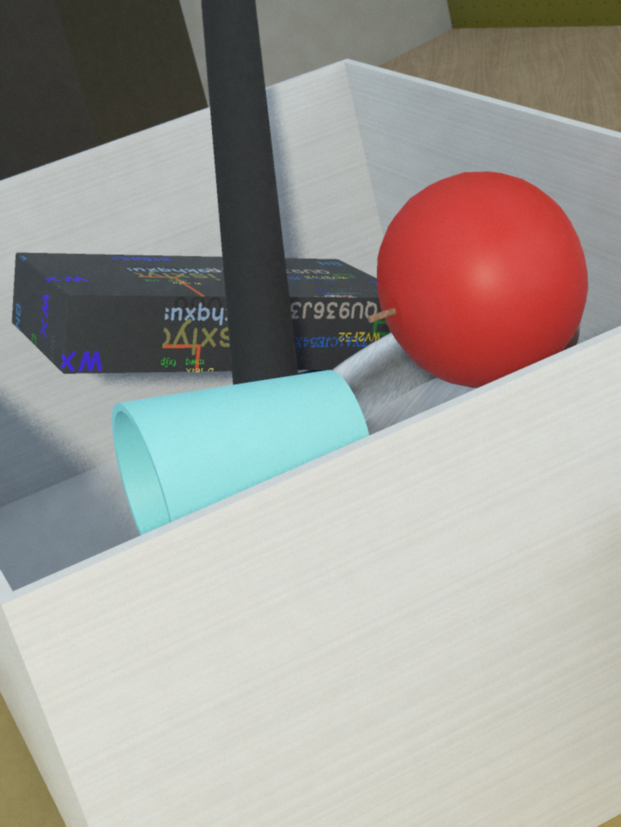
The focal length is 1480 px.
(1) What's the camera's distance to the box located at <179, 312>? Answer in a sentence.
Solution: Seen from the camera, the box located at <179, 312> lies at a depth of 657 mm.
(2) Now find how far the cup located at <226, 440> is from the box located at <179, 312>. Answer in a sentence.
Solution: The real-world distance between the box located at <179, 312> and the cup located at <226, 440> is approximately 170 mm.
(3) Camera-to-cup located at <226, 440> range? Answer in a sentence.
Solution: From the viewpoint of this photo, the cup located at <226, 440> is 498 mm away.
